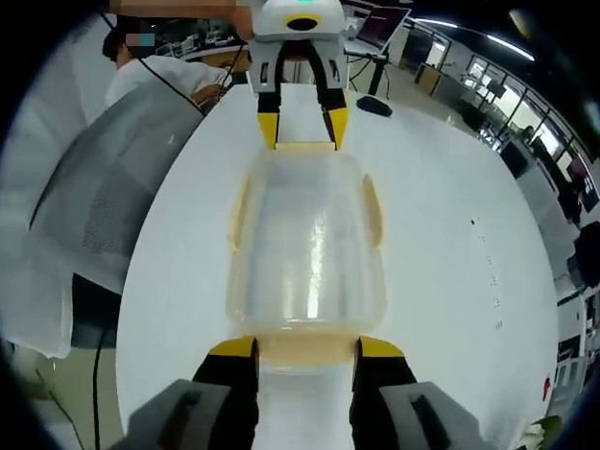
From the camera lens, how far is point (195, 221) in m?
0.26

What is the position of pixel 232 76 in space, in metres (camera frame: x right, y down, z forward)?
(-0.352, -0.791, 0.809)

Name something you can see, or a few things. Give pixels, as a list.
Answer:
- grey mesh chair [109, 197]

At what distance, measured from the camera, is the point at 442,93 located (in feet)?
9.13

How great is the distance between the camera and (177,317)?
187 mm

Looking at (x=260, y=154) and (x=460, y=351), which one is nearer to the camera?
(x=460, y=351)

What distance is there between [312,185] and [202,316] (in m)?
0.20

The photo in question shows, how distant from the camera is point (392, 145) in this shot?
389mm

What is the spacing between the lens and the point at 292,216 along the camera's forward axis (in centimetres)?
23.1

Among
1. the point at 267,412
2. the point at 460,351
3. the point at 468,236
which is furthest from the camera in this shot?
the point at 468,236

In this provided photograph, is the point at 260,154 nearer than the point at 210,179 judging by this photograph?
No

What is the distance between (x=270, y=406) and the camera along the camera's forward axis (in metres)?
0.15

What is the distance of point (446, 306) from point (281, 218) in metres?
0.26

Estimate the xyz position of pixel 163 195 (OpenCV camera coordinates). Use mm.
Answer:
(-224, -53, 277)

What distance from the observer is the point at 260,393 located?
0.15 meters

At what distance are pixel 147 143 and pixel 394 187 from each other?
0.48 m

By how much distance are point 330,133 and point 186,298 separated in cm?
24.8

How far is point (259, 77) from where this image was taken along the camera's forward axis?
158mm
